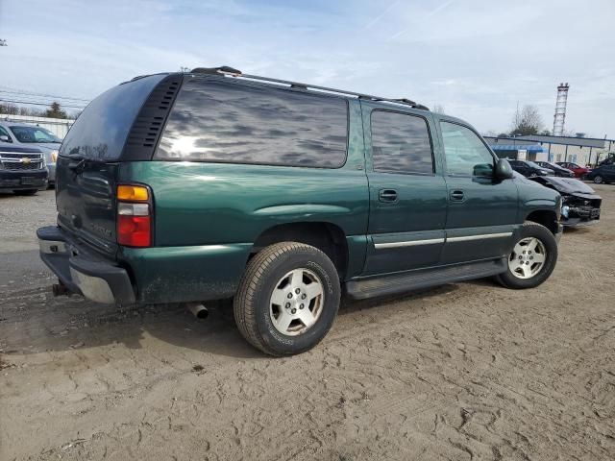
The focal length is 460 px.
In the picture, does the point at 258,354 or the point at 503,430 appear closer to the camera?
the point at 503,430

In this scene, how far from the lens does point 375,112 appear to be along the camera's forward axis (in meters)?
3.82

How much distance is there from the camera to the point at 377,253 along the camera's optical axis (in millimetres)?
3693

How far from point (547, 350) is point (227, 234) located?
2.61m

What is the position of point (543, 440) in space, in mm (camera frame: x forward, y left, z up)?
(2441, -1244, -1107)

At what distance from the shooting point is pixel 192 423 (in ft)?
8.20

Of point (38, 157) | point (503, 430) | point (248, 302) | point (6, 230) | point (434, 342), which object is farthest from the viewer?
point (38, 157)

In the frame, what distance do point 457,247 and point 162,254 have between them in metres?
2.75

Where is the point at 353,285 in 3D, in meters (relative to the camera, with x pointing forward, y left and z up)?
(3.71, -0.37, -0.44)

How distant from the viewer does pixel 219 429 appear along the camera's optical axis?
2.45 metres

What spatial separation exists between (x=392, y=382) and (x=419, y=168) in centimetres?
191

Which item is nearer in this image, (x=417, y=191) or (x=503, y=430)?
(x=503, y=430)

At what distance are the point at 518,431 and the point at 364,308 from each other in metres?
1.98

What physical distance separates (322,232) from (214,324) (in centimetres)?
119

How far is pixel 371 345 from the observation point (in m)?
3.55

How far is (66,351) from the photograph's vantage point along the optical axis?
326 centimetres

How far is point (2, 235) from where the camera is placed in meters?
6.84

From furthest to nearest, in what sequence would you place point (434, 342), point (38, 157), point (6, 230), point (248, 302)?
point (38, 157) > point (6, 230) > point (434, 342) > point (248, 302)

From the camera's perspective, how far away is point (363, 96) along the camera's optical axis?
12.6 ft

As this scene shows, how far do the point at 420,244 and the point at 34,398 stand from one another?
9.80 feet

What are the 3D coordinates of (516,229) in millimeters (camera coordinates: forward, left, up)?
(4891, -2208, 15)

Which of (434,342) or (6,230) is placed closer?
(434,342)

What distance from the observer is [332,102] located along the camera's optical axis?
11.8 ft
